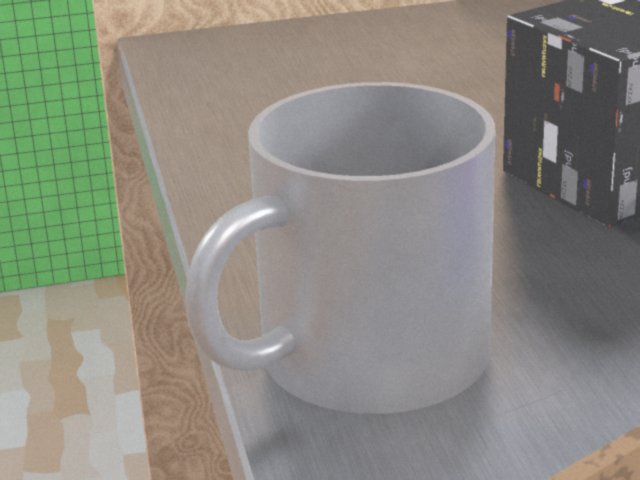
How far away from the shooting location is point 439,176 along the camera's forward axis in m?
0.419

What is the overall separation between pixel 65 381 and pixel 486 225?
137.6 cm

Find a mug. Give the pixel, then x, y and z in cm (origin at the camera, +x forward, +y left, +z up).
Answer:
(361, 248), at (42.5, -1.3, -0.3)

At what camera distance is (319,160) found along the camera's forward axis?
49.1 cm

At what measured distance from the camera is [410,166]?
49.4 cm

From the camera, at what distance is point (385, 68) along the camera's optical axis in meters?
0.734

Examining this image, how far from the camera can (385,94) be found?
0.484 meters

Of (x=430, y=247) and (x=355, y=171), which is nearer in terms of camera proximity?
(x=430, y=247)

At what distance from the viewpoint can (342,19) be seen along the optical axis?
80.7 centimetres

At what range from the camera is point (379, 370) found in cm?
44.6

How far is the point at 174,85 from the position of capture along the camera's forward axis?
0.724 metres

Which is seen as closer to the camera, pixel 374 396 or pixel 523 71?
pixel 374 396

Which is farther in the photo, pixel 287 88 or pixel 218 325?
pixel 287 88

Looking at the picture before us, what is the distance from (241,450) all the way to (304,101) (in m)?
0.123

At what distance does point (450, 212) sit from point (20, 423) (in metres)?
1.335

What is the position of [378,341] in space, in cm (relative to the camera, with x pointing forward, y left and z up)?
(44.1, -1.9, -3.3)

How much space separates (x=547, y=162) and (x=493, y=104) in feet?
0.347

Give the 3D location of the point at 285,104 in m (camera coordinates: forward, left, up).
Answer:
(0.472, 0.012, 0.046)
